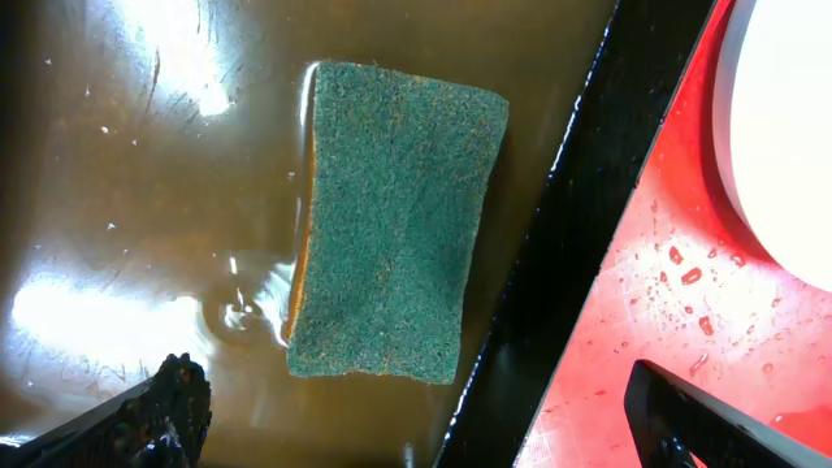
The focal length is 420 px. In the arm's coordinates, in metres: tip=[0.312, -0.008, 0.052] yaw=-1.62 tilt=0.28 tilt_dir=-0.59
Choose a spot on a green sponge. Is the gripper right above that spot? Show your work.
Green sponge: pixel (389, 241)
Spot straight below the gripper: (392, 308)
Gap right in the image ≈ 0.000 m
Gap up in the image ≈ 0.023 m
Image right, in the arm's axes = (cos(yaw), sin(yaw)) = (cos(-1.62), sin(-1.62)) = (-0.049, -0.999)
Image up, in the arm's axes = (-sin(yaw), cos(yaw)) = (0.999, -0.049)
Move = gap right * image right + gap up * image up = 0.000 * (-0.049, -0.999) + 0.023 * (0.999, -0.049) = (0.023, -0.001) m
New position = tip + move = (0.312, -0.008) + (0.023, -0.001) = (0.335, -0.009) m
Distance to move = sqrt(0.023^2 + (-0.001)^2) = 0.023 m
Lined up (within 0.02 m)? 0.023 >= 0.02, so no
